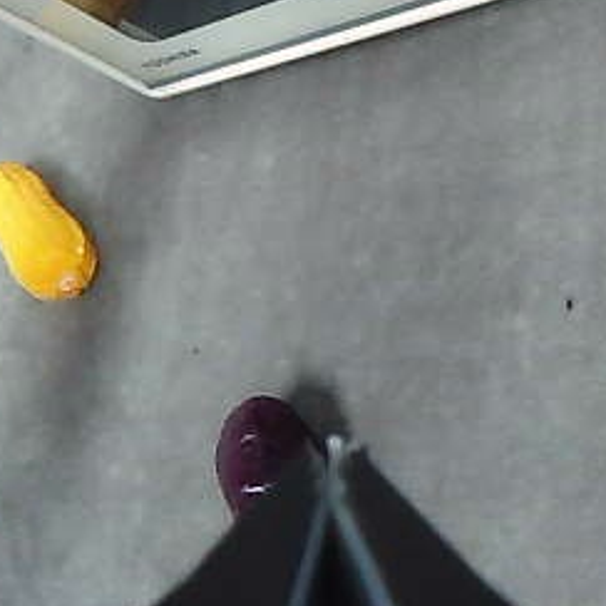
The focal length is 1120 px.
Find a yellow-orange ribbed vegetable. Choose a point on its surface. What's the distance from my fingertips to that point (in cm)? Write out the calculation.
Where the fingertips would meet: at (339, 473), depth ≈ 13.4 cm
Yellow-orange ribbed vegetable: at (48, 249), depth ≈ 63.0 cm
Forward = object depth − fingertip depth = 63.0 − 13.4 = 49.6 cm
Right of the fingertips ≈ -16.4 cm
Down from the fingertips ≈ -3.0 cm
Total distance = √(forward² + right² + down²) = √(49.6² + (-16.4)² + (-3.0)²) = 52.3 cm
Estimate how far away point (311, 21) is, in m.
0.521
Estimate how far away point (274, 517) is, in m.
0.109
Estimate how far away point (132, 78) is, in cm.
59.7
